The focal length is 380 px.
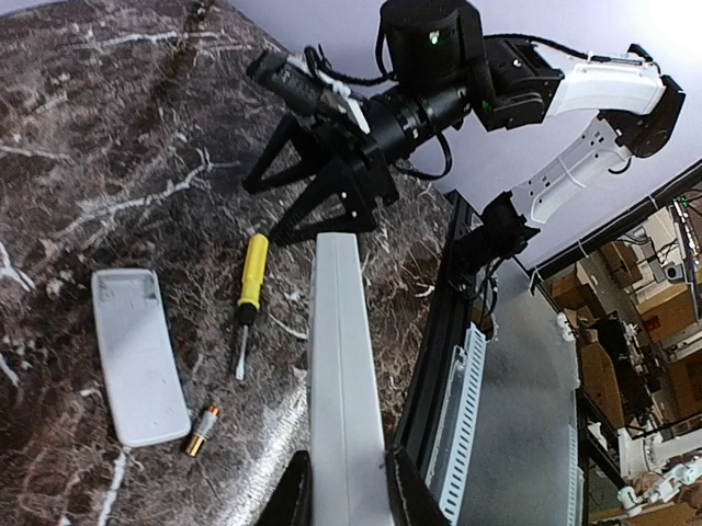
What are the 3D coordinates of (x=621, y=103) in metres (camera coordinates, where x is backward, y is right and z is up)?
(-0.304, 0.304, 0.175)

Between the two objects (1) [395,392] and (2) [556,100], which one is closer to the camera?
(2) [556,100]

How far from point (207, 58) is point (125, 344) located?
0.443 meters

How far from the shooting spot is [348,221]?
0.286m

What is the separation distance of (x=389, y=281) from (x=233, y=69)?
39.2 centimetres

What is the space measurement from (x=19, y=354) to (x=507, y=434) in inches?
22.95

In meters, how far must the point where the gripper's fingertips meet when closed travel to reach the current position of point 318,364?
0.033

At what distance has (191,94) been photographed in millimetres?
421

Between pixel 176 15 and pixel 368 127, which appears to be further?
pixel 176 15

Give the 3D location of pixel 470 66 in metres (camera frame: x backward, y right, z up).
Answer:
(-0.255, 0.100, 0.155)

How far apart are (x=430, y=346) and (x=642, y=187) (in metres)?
0.612

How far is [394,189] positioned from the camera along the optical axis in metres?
0.290

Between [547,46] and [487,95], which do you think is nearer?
[487,95]

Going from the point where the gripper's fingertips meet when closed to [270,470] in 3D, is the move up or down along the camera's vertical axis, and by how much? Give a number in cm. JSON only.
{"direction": "down", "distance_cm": 11.1}

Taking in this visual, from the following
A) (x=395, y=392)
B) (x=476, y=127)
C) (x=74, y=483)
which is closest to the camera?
(x=74, y=483)

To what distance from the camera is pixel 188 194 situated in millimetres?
350

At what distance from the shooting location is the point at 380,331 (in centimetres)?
42.7

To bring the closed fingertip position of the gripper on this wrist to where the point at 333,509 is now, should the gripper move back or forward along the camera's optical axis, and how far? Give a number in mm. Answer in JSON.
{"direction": "back", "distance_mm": 19}

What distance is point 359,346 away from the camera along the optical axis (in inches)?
4.72

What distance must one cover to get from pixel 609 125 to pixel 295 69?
0.410 meters

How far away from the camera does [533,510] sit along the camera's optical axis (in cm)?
43.7

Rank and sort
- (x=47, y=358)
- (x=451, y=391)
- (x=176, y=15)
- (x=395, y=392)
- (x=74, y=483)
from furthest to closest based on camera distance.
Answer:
(x=176, y=15) → (x=451, y=391) → (x=395, y=392) → (x=47, y=358) → (x=74, y=483)

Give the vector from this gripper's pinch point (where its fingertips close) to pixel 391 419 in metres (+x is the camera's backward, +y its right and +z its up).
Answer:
(-0.279, 0.049, -0.108)

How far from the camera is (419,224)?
610 millimetres

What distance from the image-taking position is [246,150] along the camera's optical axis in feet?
1.426

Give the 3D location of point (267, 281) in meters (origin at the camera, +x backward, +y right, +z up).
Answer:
(-0.361, -0.072, -0.016)

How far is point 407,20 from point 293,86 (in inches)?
3.66
